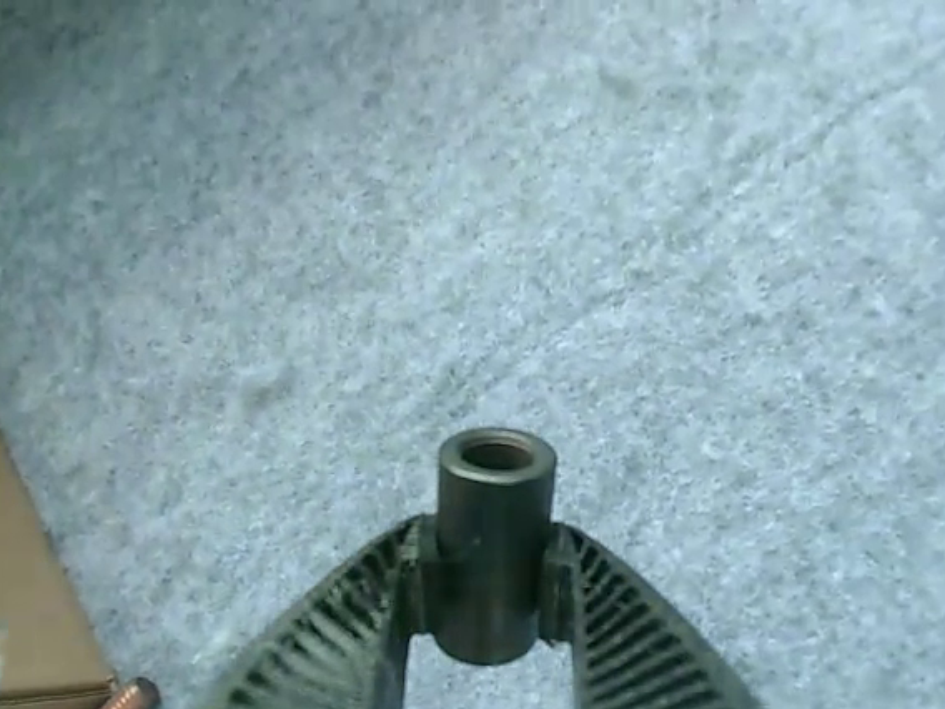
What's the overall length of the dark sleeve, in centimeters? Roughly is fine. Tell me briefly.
Around 4 cm long.

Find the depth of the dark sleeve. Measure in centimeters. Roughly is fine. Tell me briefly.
Maybe 11 cm.

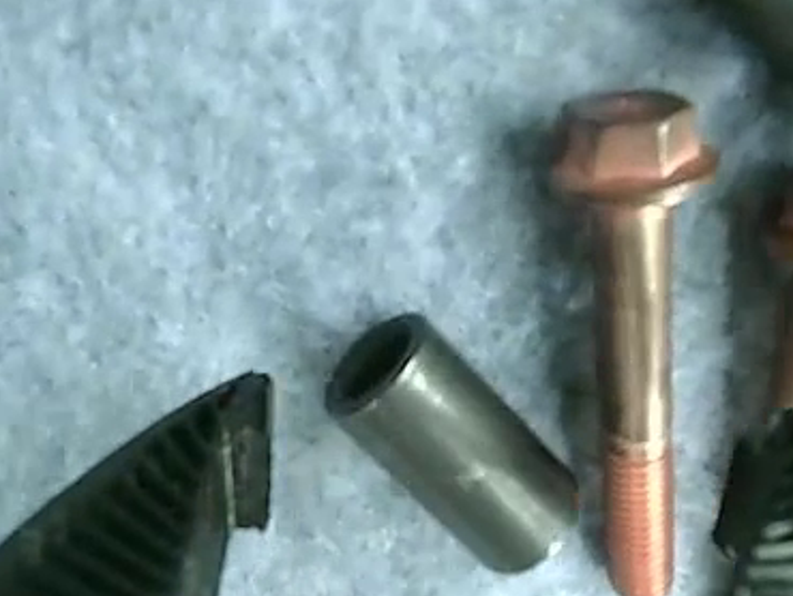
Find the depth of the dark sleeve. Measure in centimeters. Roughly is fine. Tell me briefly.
Maybe 12 cm.

